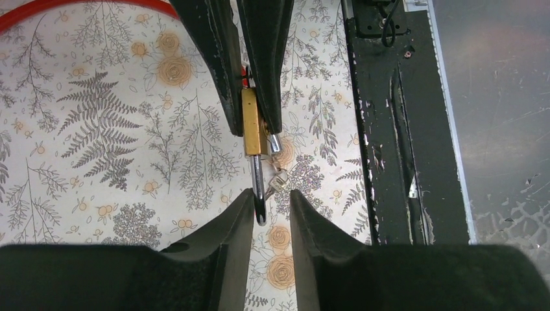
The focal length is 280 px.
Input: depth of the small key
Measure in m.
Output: 0.349
